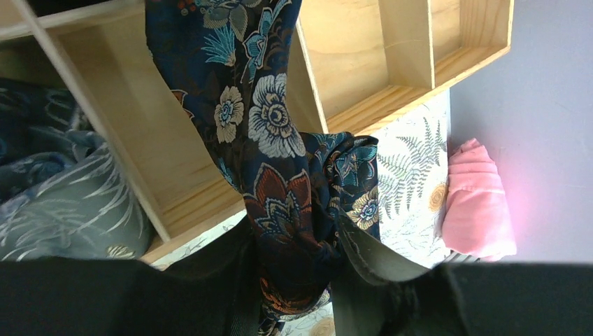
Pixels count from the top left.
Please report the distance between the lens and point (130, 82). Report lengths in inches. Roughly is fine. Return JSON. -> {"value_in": 7}
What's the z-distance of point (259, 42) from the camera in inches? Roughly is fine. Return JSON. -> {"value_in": 4}
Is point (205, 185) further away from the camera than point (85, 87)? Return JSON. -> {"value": true}
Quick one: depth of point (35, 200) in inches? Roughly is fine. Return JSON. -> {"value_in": 4}
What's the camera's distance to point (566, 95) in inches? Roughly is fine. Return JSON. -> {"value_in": 12}
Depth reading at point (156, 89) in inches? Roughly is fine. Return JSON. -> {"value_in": 7}
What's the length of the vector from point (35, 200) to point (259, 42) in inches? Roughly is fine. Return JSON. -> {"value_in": 4}
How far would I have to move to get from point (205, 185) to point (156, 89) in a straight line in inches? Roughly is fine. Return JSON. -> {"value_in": 3}
